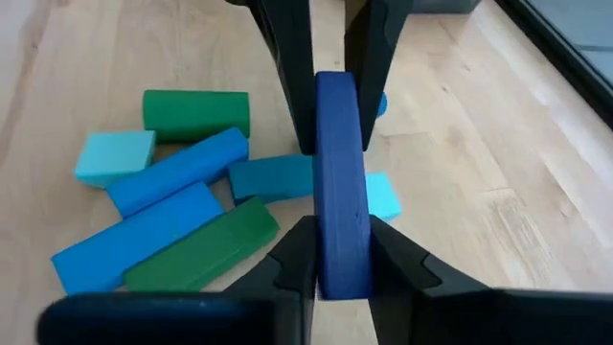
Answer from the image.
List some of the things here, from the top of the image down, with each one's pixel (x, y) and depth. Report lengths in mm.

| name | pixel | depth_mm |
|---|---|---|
| green wooden block | [174, 116] | 177 |
| blue wooden block | [105, 158] | 164 |
| blue wooden block | [207, 161] | 169 |
| blue wooden block | [272, 179] | 181 |
| light turquoise block | [383, 203] | 183 |
| blue wooden block | [341, 209] | 91 |
| blue wooden block | [98, 263] | 138 |
| green wooden block | [190, 264] | 148 |

